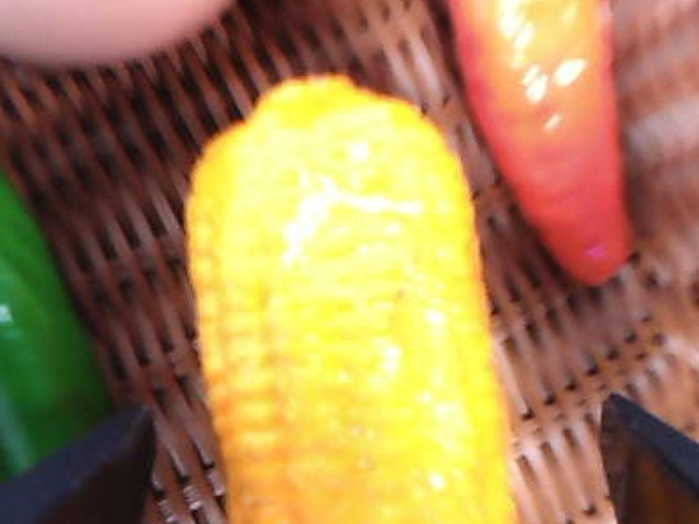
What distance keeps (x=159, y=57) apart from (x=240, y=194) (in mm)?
64

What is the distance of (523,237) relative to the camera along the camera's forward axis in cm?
16.9

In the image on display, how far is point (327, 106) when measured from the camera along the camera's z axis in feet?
0.40

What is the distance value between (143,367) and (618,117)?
0.11 m

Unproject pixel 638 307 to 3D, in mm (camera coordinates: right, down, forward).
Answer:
(61, 10, 168)

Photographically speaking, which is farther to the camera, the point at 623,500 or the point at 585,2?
the point at 585,2

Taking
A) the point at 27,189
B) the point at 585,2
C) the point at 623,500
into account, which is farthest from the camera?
the point at 27,189

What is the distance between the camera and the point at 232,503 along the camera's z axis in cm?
12.8

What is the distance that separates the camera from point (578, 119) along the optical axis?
14.8 centimetres

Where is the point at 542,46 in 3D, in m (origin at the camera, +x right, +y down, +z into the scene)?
(0.035, -0.039, 0.141)

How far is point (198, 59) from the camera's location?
0.17m

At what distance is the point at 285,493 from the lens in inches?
4.73

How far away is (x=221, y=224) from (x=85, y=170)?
2.25 inches

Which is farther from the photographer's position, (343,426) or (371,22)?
(371,22)

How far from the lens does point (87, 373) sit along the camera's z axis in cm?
14.6

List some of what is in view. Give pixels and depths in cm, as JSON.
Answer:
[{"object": "carrot", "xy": [528, 16], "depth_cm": 13.9}, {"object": "corn", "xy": [350, 389], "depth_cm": 11.9}]

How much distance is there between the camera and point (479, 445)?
0.12 metres
